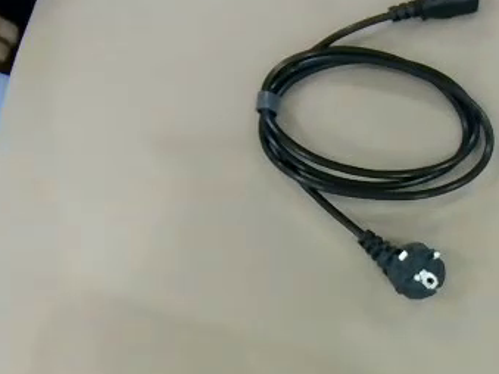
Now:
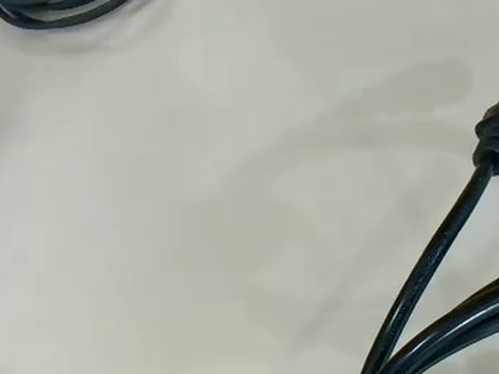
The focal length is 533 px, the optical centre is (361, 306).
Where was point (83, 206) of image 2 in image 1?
[186, 38]
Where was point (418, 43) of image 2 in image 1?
out of view
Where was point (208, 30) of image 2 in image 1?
out of view
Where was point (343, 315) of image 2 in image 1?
[350, 129]
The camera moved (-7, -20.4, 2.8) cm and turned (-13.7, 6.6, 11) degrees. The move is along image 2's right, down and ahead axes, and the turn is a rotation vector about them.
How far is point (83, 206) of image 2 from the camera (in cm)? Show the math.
Match in image 1: (186, 38)
Lens distortion: too large to triangulate
Depth ≈ 26.7 cm
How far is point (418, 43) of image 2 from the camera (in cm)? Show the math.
Match in image 1: out of view, so can't triangulate
Depth ≈ 24.5 cm
